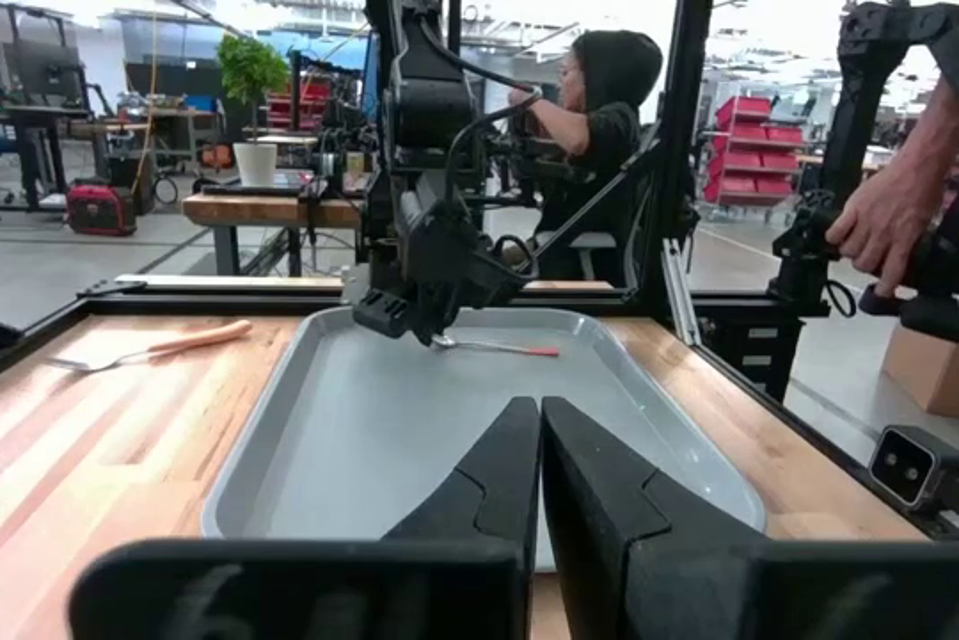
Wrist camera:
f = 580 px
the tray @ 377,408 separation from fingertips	43 cm.
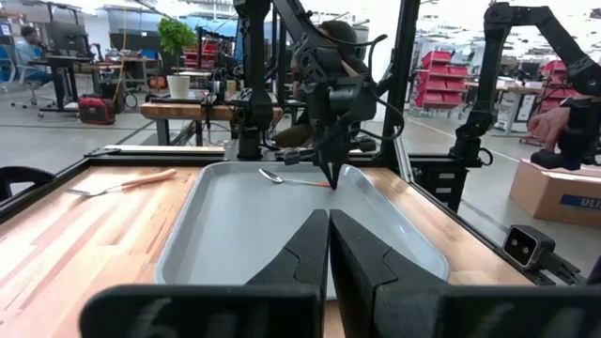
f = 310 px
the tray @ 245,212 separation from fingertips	44 cm.
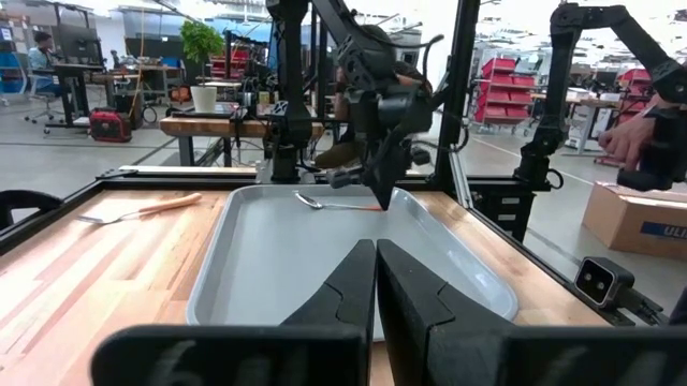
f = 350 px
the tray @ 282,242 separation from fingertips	44 cm.
